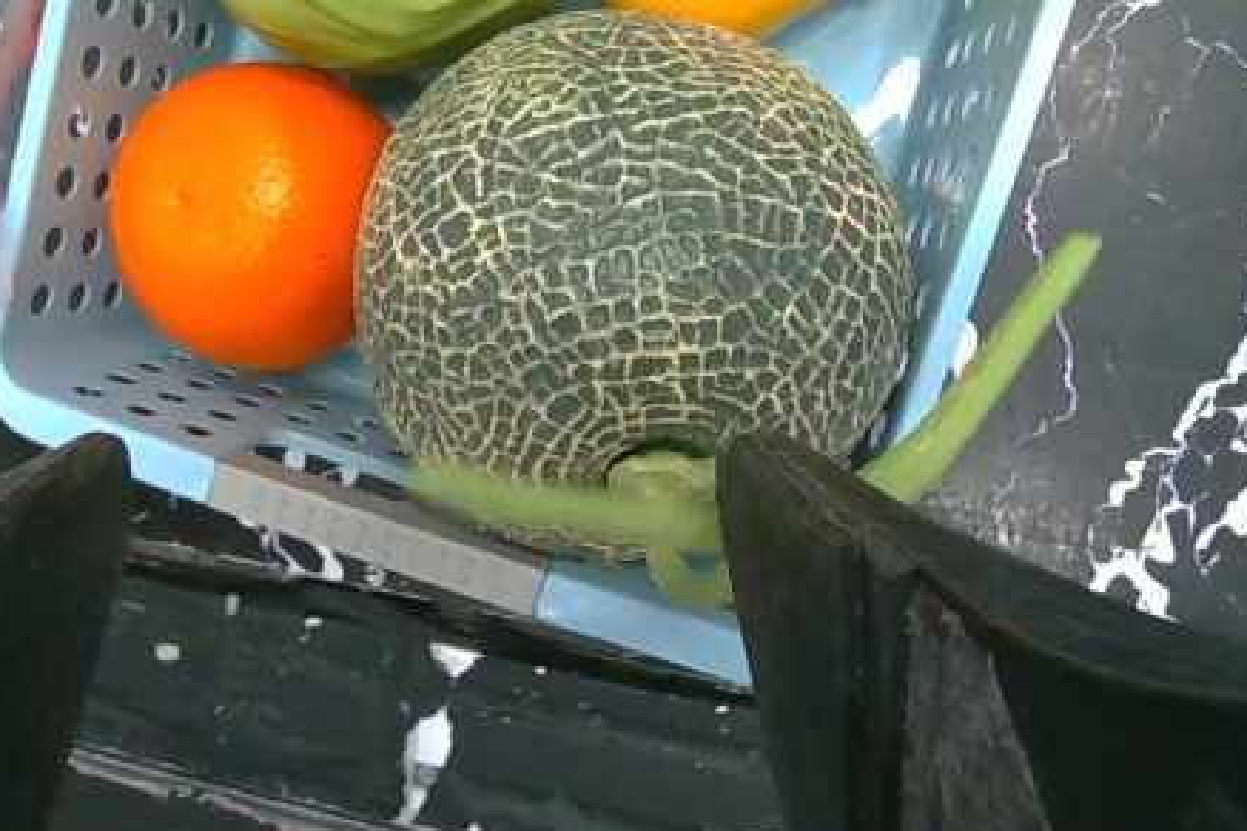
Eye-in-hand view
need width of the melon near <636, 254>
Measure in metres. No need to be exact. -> 0.11 metres
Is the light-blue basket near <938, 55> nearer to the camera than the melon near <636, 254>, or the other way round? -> the melon
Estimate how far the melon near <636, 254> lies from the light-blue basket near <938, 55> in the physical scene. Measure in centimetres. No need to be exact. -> 14 centimetres
